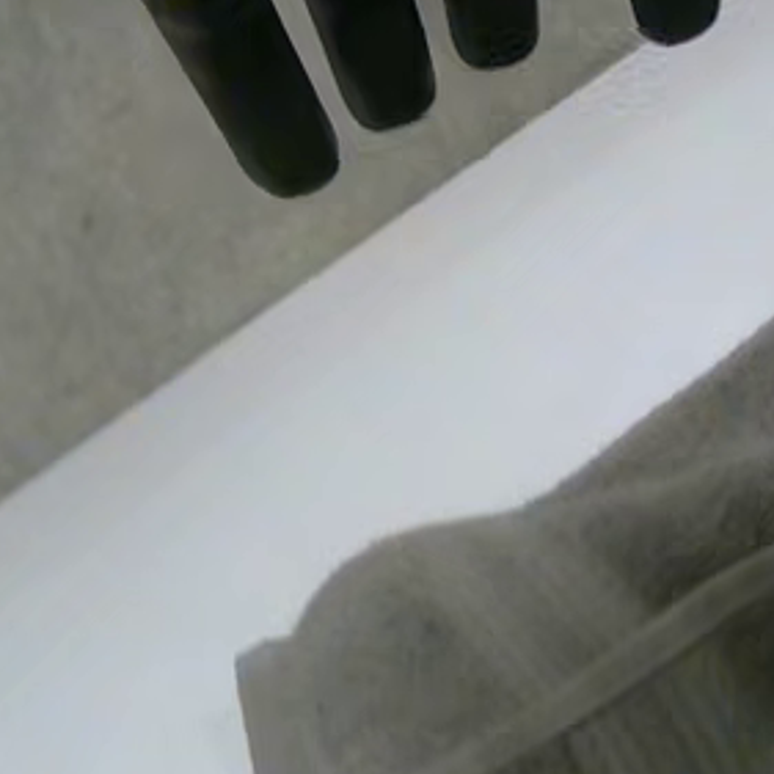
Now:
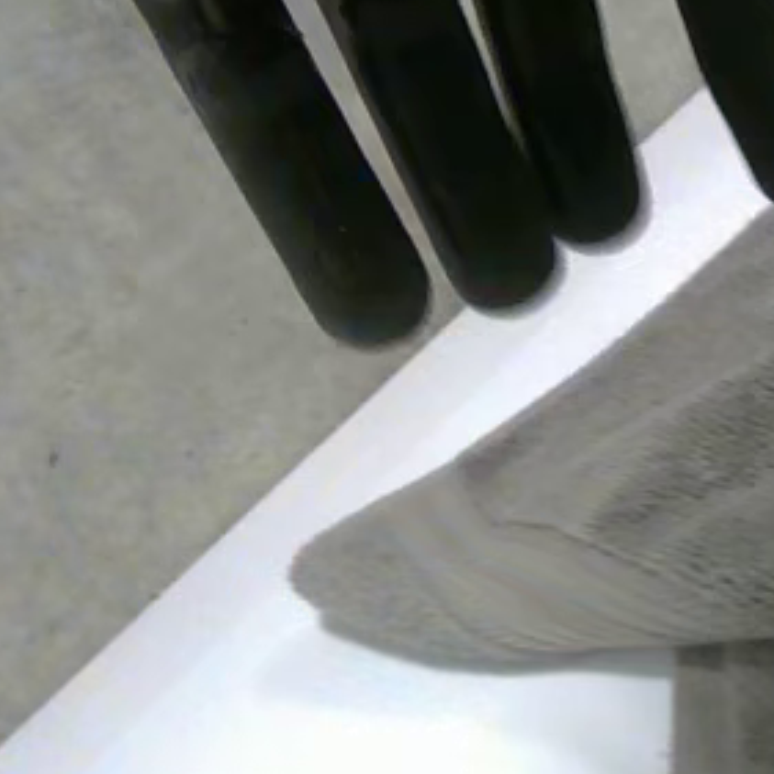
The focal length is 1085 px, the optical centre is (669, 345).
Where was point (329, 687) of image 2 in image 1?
[380, 459]
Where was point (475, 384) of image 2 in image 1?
[520, 208]
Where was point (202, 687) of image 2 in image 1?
[236, 454]
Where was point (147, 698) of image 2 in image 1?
[173, 461]
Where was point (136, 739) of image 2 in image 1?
[166, 494]
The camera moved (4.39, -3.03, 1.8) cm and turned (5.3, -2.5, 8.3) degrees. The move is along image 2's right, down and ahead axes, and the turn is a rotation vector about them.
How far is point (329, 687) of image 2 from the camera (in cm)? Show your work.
Match in image 1: (380, 459)
Lens distortion: small
With the camera's turn undone = (380, 459) rotated by (-5.3, 2.5, -8.3) degrees = (453, 597)
Shift in x = 453 - 329 = 124 px
Pixels from centre = 453 - 669 = -216 px
Depth = (focal length * move right - pixels from centre * move ahead) / shift = (1085 * 4.39 - (-216) * 1.8) / 124 = (4763.15 - (-388.8)) / 124 = 5151.95 / 124 = 41.5 cm
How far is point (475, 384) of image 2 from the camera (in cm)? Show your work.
Match in image 1: (520, 208)
Lens distortion: small
With the camera's turn undone = (520, 208) rotated by (-5.3, 2.5, -8.3) degrees = (558, 328)
Shift in x = 558 - 475 = 83 px
Pixels from centre = 558 - 669 = -111 px
Depth = (focal length * move right - pixels from centre * move ahead) / shift = (1085 * 4.39 - (-111) * 1.8) / 83 = (4763.15 - (-199.8)) / 83 = 4962.95 / 83 = 59.8 cm
